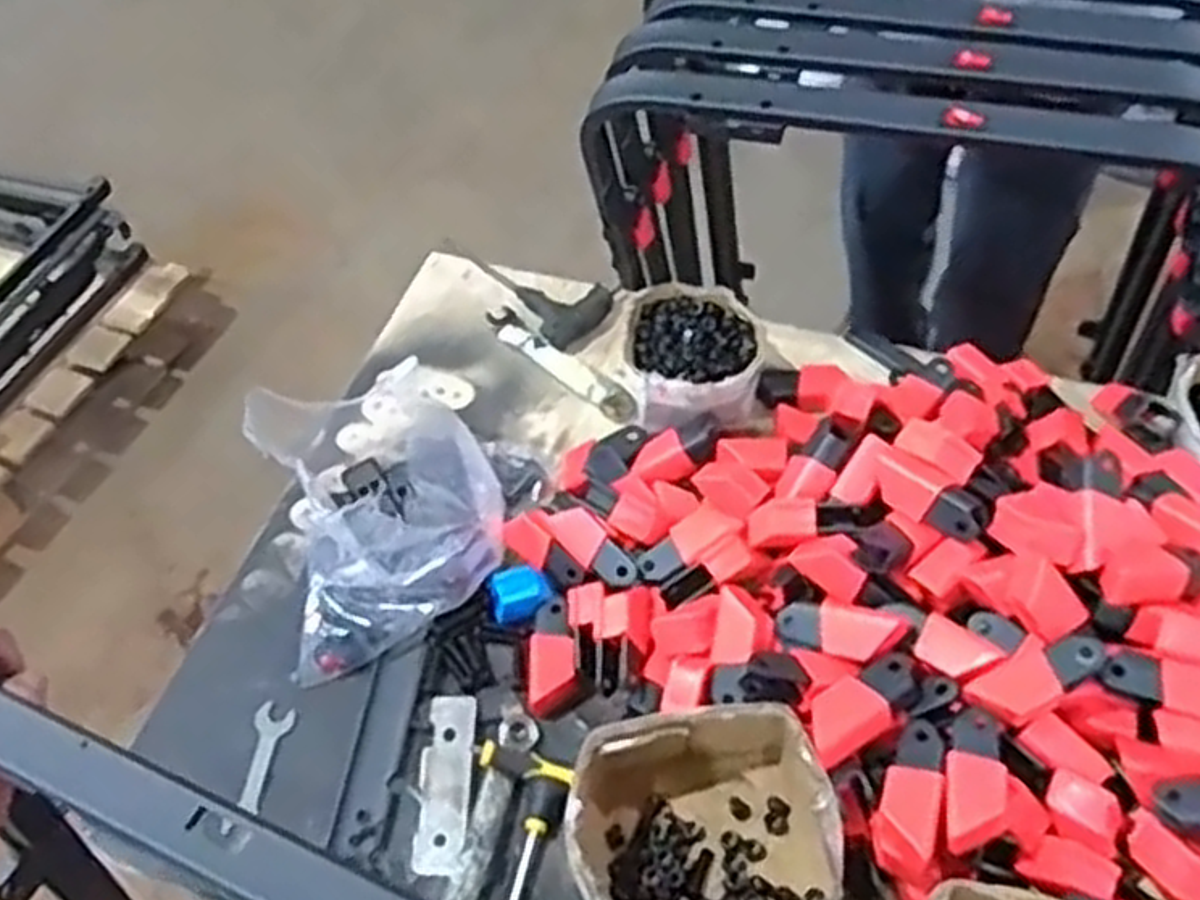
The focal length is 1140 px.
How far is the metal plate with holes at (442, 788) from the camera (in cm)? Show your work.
Edges: (454, 696), (435, 879)
True size parallel to the image plane ≈ 12.6 cm
Apparent size = sqrt((454 - 435)^2 + (879 - 696)^2) = 184 px
Depth = focal length * true size / apparent size = 1140 * 12.6 / 184 = 78.1 cm
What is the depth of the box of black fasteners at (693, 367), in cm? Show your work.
Edges: (681, 285), (681, 426)
True size parallel to the image plane ≈ 12.1 cm
Apparent size = 426 - 285 = 141 px
Depth = focal length * true size / apparent size = 1140 * 12.1 / 141 = 97.8 cm
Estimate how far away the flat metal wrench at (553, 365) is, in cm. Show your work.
Edges: (487, 315), (634, 418)
True size parallel to the image plane ≈ 16.1 cm
Apparent size = sqrt((634 - 487)^2 + (418 - 315)^2) = 179 px
Depth = focal length * true size / apparent size = 1140 * 16.1 / 179 = 102.5 cm
